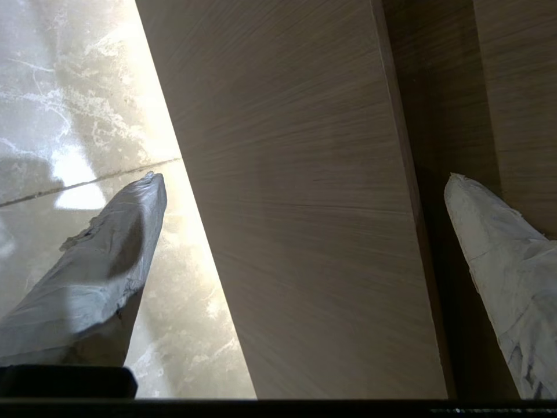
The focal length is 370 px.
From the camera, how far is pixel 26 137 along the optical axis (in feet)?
1.509

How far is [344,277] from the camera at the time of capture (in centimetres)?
16.6

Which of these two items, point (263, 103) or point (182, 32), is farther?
point (182, 32)

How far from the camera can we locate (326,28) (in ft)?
0.422

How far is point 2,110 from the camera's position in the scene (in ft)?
1.468

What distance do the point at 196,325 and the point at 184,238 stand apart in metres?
0.136

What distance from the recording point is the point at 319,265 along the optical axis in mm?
179

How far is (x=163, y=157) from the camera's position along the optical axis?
53.9 cm

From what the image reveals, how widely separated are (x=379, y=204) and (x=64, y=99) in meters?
0.486

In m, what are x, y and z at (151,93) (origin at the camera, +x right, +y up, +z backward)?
(-0.180, 0.164, -0.529)

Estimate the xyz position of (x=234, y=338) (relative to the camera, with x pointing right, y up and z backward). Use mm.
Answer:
(-70, -207, -594)

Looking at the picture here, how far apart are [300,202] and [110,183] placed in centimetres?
40.9

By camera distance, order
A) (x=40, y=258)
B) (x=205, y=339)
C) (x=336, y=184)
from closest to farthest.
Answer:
(x=336, y=184)
(x=40, y=258)
(x=205, y=339)

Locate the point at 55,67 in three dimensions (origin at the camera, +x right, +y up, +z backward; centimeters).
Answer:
(-28.5, 18.1, -47.3)

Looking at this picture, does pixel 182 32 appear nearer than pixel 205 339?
Yes

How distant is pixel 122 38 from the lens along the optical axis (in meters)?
0.509

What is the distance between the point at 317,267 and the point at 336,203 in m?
0.041

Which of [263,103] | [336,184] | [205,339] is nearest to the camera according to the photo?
[336,184]

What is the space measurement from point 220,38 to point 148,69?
38.0cm

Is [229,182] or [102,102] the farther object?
[102,102]

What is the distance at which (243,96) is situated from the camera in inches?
7.68

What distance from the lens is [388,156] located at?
0.124 meters

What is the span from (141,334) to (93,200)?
0.202 meters
